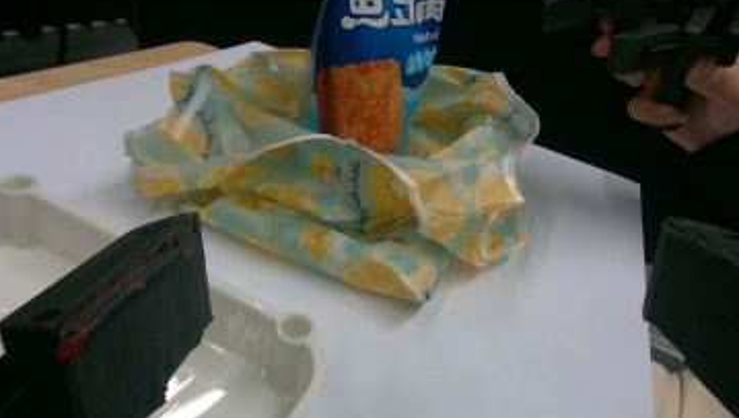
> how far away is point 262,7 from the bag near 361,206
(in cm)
Just about 145.4 cm.
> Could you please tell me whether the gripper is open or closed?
Open
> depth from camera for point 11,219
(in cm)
Somewhere near 22.9 cm.
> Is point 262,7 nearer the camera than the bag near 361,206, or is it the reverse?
The bag near 361,206 is nearer the lens.
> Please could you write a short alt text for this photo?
Blue snack packet in a lemon-patterned bag
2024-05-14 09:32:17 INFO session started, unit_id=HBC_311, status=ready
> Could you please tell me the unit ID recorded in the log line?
HBC_311
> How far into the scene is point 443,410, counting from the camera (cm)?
The camera is 20.9 cm from point 443,410.
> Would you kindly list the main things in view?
Blue snack packet, lemon-patterned bag, white tray, table, black gripper jaws, a hand
